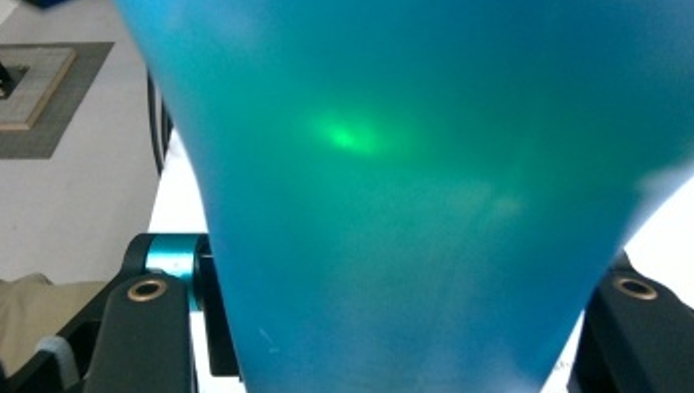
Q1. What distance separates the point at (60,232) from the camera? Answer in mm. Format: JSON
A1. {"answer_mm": 1108}

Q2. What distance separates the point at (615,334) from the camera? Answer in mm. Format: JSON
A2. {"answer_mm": 69}

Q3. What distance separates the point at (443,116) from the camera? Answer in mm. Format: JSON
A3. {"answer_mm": 41}

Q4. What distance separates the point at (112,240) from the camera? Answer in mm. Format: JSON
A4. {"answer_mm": 1098}

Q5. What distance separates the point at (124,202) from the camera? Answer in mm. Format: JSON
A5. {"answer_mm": 1179}

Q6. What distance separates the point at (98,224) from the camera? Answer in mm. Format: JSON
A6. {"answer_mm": 1127}

